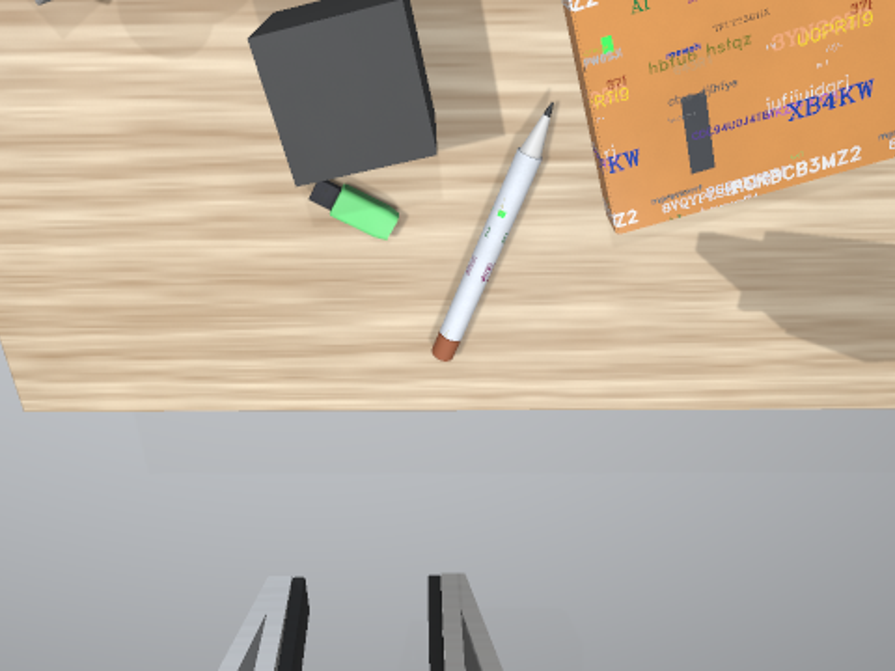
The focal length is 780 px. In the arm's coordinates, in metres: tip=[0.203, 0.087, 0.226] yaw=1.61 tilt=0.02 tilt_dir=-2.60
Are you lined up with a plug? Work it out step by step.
Plug: at (355, 207)
Where the gripper would land: (401, 135)
Error right in the picture ~ -0.023 m
Error up in the picture ~ -0.031 m
Picture right, in the arm's axes = (cos(yaw), sin(yaw)) = (cos(1.61), sin(1.61)) = (-0.039, 0.999)
Picture up, in the arm's axes = (-sin(yaw), cos(yaw)) = (-0.999, -0.039)
Move = error right * picture right + error up * picture up = -0.023 * (-0.039, 0.999) + (-0.031) * (-0.999, -0.039) = (0.032, -0.022) m
Target = tip + move = (0.203, 0.087) + (0.032, -0.022) = (0.235, 0.065) m
Distance to move = sqrt(0.032**2 + (-0.022)**2) = 0.039 m
Lined up (within 0.02 m)? 0.039 >= 0.02, so no
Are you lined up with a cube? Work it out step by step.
Cube: at (345, 86)
Where the gripper would land: (401, 135)
Error right in the picture ~ -0.020 m
Error up in the picture ~ 0.037 m
Picture right, in the arm's axes = (cos(yaw), sin(yaw)) = (cos(1.61), sin(1.61)) = (-0.039, 0.999)
Picture up, in the arm's axes = (-sin(yaw), cos(yaw)) = (-0.999, -0.039)
Move = error right * picture right + error up * picture up = -0.020 * (-0.039, 0.999) + 0.037 * (-0.999, -0.039) = (-0.036, -0.021) m
Target = tip + move = (0.203, 0.087) + (-0.036, -0.021) = (0.167, 0.066) m
Distance to move = sqrt((-0.036)**2 + (-0.021)**2) = 0.042 m
Lined up (within 0.02 m)? 0.042 >= 0.02, so no
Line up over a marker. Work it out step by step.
Marker: at (493, 239)
Where the gripper would land: (401, 135)
Error right in the picture ~ 0.043 m
Error up in the picture ~ -0.048 m
Picture right, in the arm's axes = (cos(yaw), sin(yaw)) = (cos(1.61), sin(1.61)) = (-0.039, 0.999)
Picture up, in the arm's axes = (-sin(yaw), cos(yaw)) = (-0.999, -0.039)
Move = error right * picture right + error up * picture up = 0.043 * (-0.039, 0.999) + (-0.048) * (-0.999, -0.039) = (0.046, 0.045) m
Target = tip + move = (0.203, 0.087) + (0.046, 0.045) = (0.249, 0.132) m
Distance to move = sqrt(0.046**2 + 0.045**2) = 0.064 m
Lined up already (within 0.02 m)? 0.064 >= 0.02, so no
